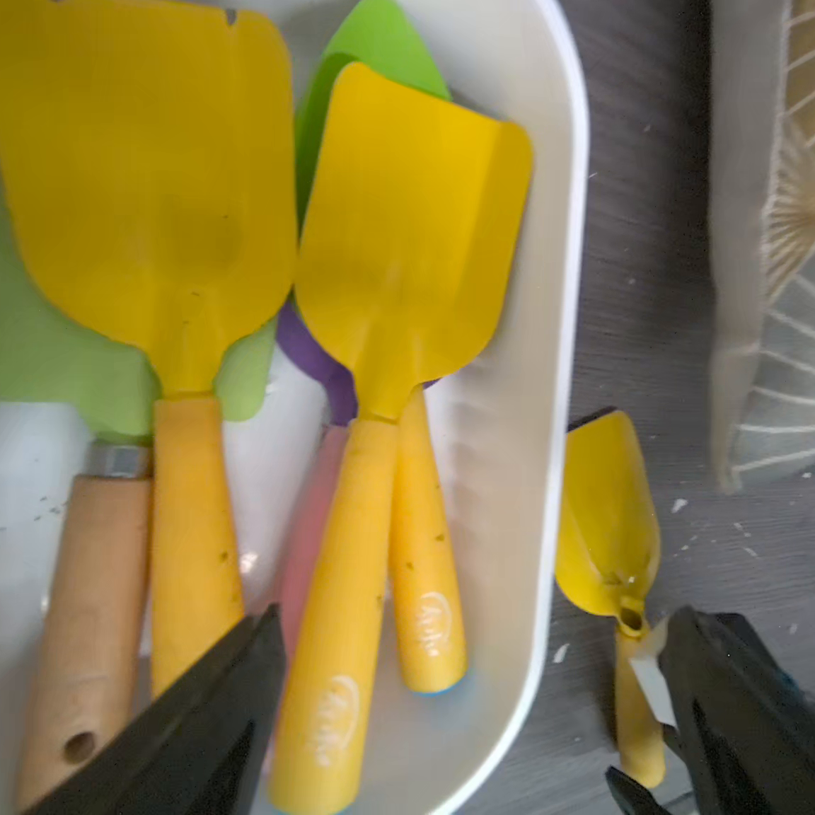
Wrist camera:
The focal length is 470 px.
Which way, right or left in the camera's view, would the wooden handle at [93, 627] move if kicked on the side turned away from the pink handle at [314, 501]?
right

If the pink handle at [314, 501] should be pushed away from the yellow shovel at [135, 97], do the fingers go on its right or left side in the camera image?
left

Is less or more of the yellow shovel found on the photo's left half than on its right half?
more

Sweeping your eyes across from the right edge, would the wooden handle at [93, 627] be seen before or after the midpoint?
after

